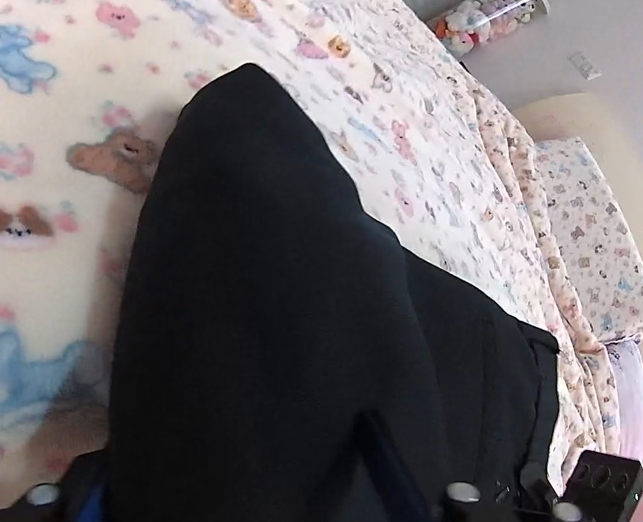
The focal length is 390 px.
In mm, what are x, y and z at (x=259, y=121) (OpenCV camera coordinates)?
(-22, -54, 141)

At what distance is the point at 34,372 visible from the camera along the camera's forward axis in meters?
0.074

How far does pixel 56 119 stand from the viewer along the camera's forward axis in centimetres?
11.1

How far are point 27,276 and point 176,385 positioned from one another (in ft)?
0.171

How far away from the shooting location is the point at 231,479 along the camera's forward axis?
79 millimetres

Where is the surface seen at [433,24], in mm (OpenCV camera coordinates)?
(634, -1255, 1704)

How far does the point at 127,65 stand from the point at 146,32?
0.034 meters

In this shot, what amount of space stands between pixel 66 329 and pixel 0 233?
0.116 ft

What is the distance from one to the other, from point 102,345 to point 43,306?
2.1cm

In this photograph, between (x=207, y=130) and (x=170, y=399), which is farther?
(x=207, y=130)

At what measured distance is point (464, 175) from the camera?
0.496 meters

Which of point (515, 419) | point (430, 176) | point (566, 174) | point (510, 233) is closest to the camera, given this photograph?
point (515, 419)

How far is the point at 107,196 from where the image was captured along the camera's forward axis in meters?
0.116

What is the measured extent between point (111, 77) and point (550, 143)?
133.6 centimetres

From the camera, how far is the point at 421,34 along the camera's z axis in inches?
33.85

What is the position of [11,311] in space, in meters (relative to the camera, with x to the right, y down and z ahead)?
(-0.078, 0.010, 0.074)

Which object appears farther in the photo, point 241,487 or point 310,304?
point 310,304

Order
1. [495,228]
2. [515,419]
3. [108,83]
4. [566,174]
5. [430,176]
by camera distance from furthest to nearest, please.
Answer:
[566,174] > [495,228] > [430,176] > [515,419] > [108,83]

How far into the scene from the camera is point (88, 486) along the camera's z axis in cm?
6.3

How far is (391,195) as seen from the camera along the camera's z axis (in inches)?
11.33

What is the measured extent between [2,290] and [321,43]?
0.328 m

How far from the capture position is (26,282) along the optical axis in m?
0.081
